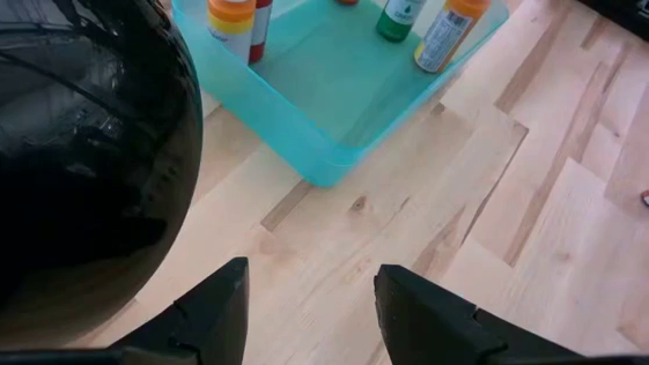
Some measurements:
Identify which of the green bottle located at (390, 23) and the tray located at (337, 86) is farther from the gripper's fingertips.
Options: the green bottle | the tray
the green bottle

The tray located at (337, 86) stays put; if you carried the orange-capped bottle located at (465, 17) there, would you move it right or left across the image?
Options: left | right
left

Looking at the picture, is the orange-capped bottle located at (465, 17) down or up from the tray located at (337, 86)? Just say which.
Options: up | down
up

